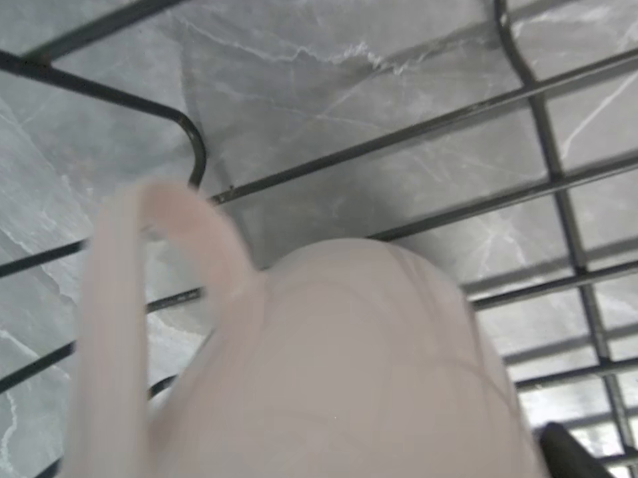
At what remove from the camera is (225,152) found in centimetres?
15.8

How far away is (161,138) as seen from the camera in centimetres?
16.3

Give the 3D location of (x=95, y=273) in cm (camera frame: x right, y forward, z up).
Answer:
(-3.3, 7.1, -0.4)

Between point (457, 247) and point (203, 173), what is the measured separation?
9.1 cm

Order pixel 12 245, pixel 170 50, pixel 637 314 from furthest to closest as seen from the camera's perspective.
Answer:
pixel 12 245 → pixel 170 50 → pixel 637 314

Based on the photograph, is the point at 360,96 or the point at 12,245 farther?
the point at 12,245

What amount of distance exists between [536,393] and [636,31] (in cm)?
11.0

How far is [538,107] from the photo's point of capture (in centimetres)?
13.0

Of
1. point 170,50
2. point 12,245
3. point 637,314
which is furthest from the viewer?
point 12,245

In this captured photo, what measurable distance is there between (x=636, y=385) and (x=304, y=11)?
155 millimetres

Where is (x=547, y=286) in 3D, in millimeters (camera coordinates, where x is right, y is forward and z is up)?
(73, 139, -14)

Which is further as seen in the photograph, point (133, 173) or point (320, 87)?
point (133, 173)

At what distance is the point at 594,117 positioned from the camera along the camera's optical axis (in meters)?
0.126

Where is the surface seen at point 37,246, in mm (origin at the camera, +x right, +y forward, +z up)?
(-110, 185, -2)

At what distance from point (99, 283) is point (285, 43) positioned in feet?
0.341

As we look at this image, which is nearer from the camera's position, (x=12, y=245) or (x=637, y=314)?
(x=637, y=314)

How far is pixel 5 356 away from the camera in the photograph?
0.198m

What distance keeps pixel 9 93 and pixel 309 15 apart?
0.120 meters

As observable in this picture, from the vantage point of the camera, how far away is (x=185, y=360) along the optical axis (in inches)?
7.03

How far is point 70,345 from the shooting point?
0.190m

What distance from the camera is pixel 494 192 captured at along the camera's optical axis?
5.43 inches

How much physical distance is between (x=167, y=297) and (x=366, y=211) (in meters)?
0.081

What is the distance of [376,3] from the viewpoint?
136 millimetres
